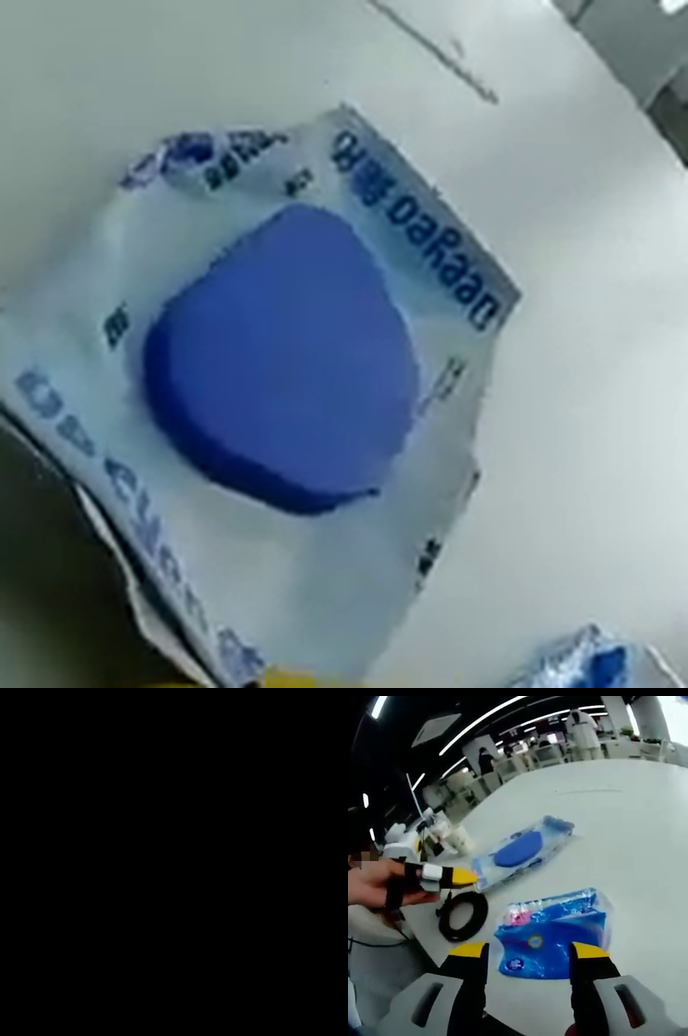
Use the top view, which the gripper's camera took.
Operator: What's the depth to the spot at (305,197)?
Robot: 224 millimeters
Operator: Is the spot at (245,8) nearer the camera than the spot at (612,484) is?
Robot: yep
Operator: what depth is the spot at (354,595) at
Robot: 160 millimeters
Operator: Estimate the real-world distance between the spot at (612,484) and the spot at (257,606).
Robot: 258 millimeters
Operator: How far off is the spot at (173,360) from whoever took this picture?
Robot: 149 millimeters
